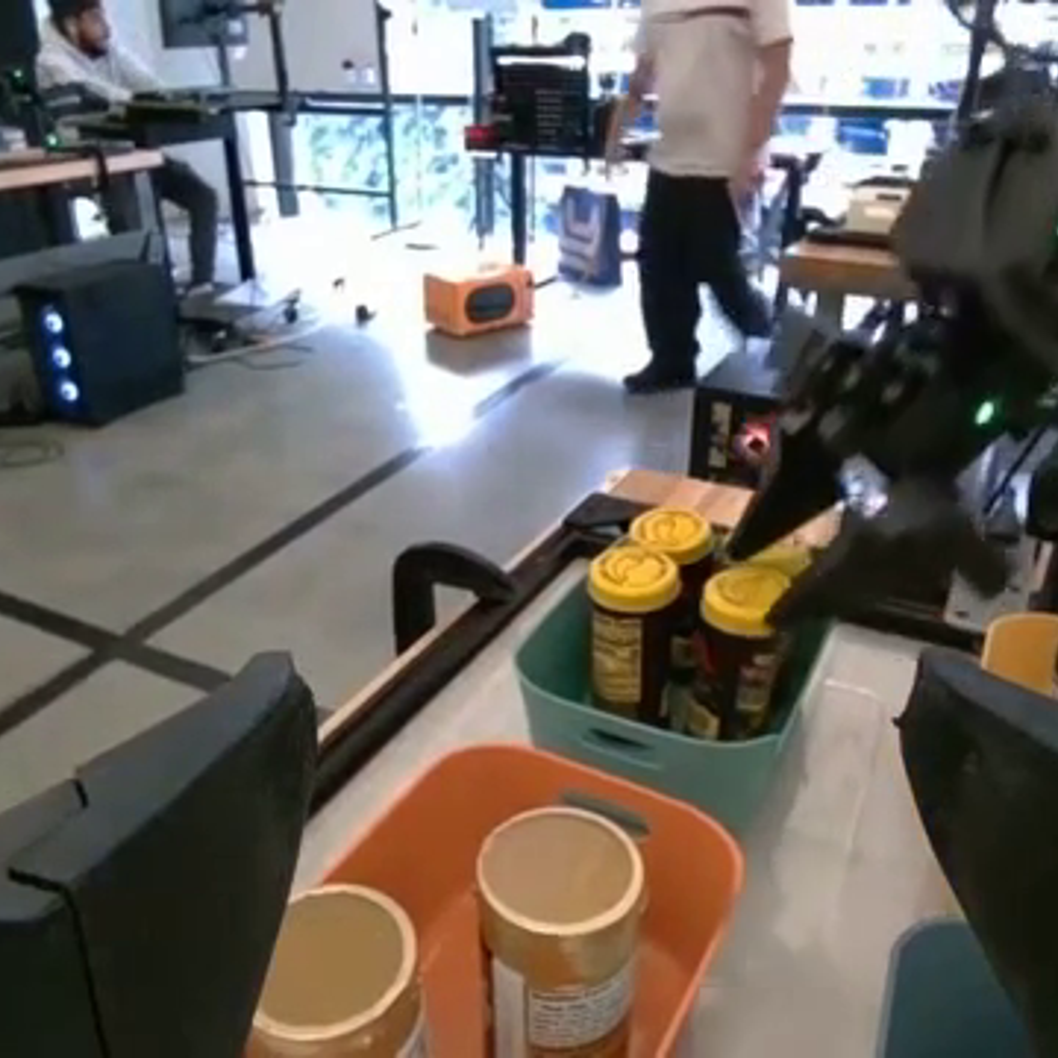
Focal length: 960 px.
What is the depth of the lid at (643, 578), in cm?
52.4
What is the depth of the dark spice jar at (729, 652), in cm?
50.9
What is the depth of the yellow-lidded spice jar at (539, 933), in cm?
32.6
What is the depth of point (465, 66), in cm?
438.2
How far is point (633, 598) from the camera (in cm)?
51.1
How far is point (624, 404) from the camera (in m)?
3.512
